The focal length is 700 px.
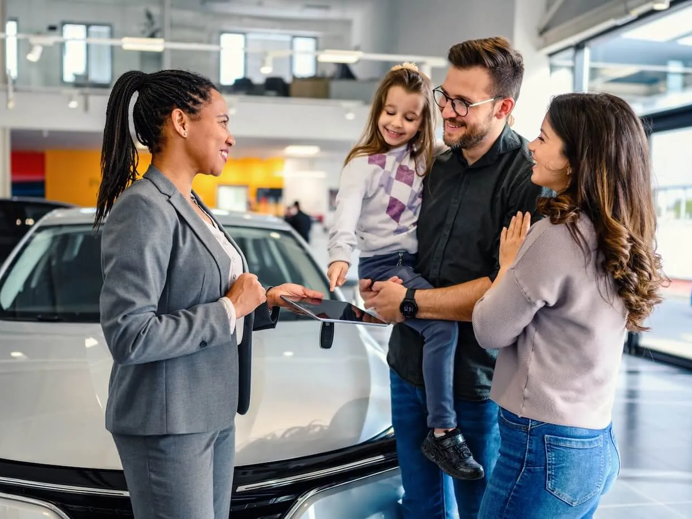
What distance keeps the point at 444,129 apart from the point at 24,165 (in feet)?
57.9

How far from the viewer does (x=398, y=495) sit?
189 centimetres

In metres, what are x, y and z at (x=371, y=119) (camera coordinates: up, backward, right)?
(0.40, -1.98, 0.07)

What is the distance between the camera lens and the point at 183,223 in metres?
1.31

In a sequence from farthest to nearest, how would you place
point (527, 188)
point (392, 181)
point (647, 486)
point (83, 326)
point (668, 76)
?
point (668, 76) → point (647, 486) → point (83, 326) → point (392, 181) → point (527, 188)

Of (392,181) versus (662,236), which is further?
(662,236)

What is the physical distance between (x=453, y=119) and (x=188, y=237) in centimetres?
72

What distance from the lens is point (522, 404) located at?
4.39 ft

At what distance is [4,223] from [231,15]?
1157 cm

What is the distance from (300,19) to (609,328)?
653 inches

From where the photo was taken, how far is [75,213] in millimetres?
3126

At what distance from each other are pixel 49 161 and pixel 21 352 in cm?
1618

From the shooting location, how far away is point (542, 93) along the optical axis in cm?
841

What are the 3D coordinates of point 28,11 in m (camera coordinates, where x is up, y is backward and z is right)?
(4.65, -13.35, -5.96)

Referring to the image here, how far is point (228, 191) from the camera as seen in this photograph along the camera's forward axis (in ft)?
55.7

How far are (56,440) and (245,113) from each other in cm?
1127

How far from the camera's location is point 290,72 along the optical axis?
47.4 feet

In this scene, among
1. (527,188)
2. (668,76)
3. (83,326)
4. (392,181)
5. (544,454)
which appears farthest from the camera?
(668,76)

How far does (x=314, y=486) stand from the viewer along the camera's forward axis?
1752 mm

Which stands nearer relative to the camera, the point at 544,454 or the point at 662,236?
the point at 544,454

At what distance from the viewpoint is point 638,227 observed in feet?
4.23

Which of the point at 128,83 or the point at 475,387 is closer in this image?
the point at 128,83

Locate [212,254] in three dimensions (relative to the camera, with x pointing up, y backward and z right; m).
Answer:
(0.01, -1.33, -0.25)
